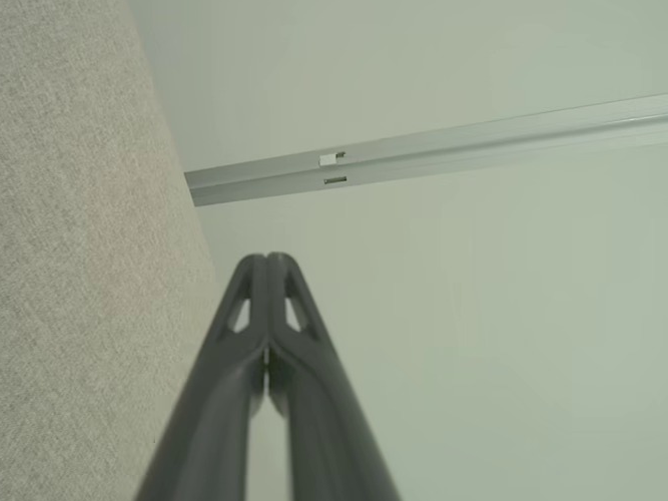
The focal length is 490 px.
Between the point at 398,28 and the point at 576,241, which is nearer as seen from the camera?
the point at 398,28

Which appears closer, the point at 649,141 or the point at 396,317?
the point at 649,141

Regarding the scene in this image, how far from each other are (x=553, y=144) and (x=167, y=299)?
1.916ft

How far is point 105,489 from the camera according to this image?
0.754 ft

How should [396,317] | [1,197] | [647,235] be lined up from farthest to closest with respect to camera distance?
[396,317], [647,235], [1,197]

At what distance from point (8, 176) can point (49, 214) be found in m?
0.028

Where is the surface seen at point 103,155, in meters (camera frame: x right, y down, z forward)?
(-0.131, -0.055, 0.263)

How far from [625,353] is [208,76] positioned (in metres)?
0.821

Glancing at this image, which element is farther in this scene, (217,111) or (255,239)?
(255,239)

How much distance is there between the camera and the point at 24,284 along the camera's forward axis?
18.7 cm

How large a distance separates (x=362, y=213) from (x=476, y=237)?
0.575 feet

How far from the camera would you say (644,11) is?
25.03 inches

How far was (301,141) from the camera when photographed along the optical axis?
2.386ft

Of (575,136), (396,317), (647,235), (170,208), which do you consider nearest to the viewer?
(170,208)

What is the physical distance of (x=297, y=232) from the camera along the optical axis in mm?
818

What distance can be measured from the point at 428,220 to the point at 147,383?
57.8 centimetres

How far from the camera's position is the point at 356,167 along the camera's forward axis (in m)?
0.747

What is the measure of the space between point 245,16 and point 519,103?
0.377 metres

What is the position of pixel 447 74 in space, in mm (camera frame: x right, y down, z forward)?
(146, -231, 665)

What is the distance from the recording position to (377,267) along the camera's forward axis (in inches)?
33.15

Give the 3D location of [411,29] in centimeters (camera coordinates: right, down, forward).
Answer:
(9.6, -28.1, 63.5)

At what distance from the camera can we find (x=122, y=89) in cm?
30.4

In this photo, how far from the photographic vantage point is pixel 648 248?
2.613 feet
